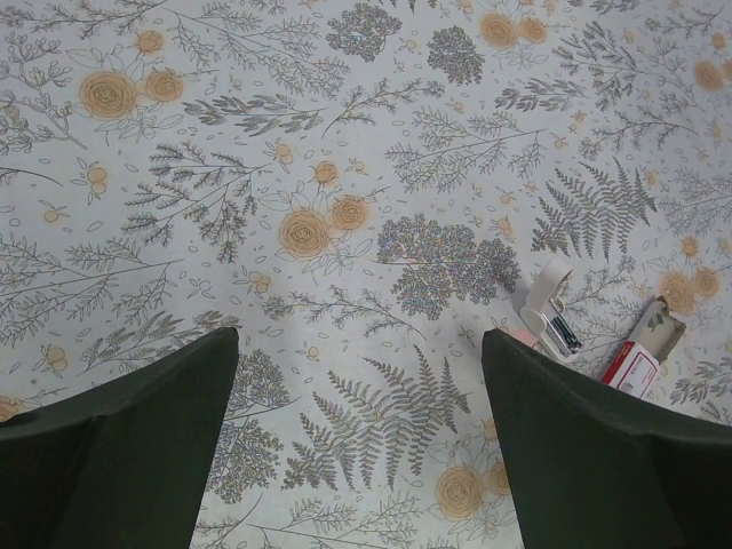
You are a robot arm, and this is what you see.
Q1. distance camera point [90, 270]
Tell me briefly.
A1. It's 31.3 centimeters away.

Q2. Camera distance of point [55, 507]? Tell me briefly.
A2. It's roughly 6.4 centimeters from the lens.

Q3. distance from camera to point [224, 112]? Tell me briefly.
A3. Around 35.6 centimeters.

Q4. Estimate depth: point [117, 128]. Tell me briefly.
A4. Maybe 33.4 centimeters.

Q5. Estimate the distance from the camera to point [569, 339]. Tell me briefly.
A5. Maybe 37.5 centimeters.

Q6. What's the distance from my viewpoint to point [136, 25]? Tell me briefly.
A6. 35.2 centimeters from the camera.

